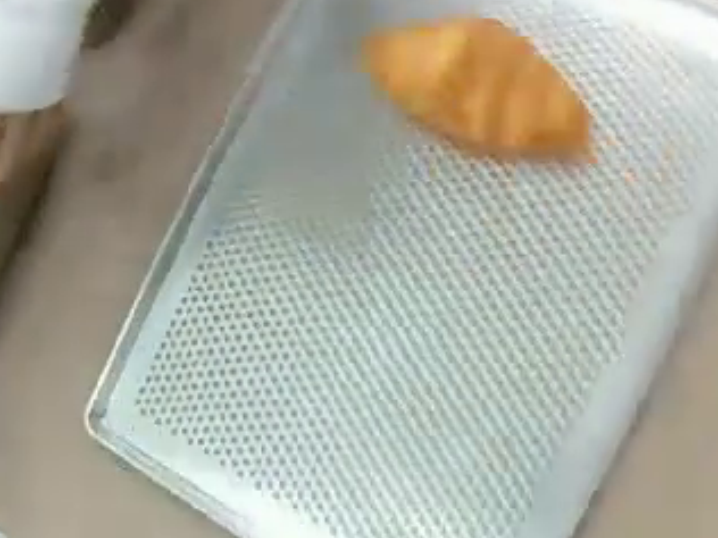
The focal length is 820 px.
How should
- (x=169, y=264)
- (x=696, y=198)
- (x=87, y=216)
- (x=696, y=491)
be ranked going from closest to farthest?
(x=696, y=491) → (x=696, y=198) → (x=169, y=264) → (x=87, y=216)

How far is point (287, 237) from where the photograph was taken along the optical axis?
20.07 inches

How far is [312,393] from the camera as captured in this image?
482mm

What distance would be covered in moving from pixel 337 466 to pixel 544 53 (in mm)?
274

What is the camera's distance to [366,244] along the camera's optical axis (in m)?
0.491

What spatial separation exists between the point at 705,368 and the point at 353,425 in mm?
200

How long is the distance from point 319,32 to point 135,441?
0.295m

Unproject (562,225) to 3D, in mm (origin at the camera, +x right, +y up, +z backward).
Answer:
(113, 26, -453)

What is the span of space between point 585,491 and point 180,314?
0.275m

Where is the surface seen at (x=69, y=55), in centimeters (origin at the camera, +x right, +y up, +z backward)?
(-16.5, 12.7, -45.0)

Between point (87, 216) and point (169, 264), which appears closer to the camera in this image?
point (169, 264)

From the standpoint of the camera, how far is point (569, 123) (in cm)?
43.4

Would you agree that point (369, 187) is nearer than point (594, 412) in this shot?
No

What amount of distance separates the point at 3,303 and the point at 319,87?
287 mm

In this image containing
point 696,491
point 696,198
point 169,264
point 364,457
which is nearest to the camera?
point 696,491

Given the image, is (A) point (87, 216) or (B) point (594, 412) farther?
(A) point (87, 216)

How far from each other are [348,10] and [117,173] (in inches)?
7.80

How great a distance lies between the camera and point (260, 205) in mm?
522

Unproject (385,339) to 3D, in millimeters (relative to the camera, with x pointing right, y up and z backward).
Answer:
(15, -40, -474)

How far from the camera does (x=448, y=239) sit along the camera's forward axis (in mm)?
474

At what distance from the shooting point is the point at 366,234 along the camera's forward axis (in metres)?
0.492

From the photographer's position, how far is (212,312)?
20.41 inches

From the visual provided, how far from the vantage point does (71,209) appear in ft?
1.902
